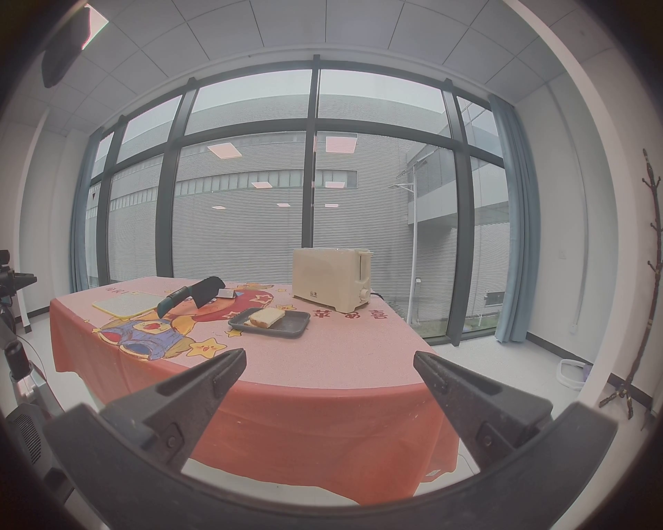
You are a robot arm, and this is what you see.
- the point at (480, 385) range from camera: 5.2cm
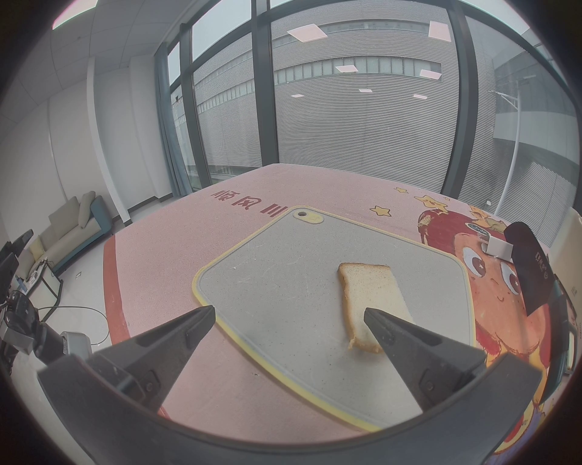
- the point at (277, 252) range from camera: 17.6cm
